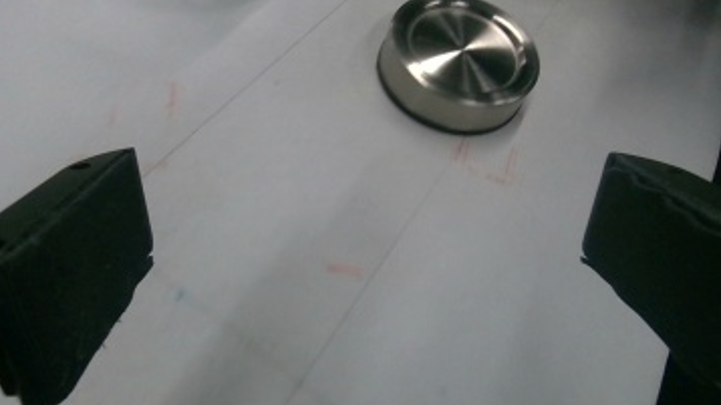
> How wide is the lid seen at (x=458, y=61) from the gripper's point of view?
Approximately 2.6 in.
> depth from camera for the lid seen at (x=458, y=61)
It's about 7.6 in away.
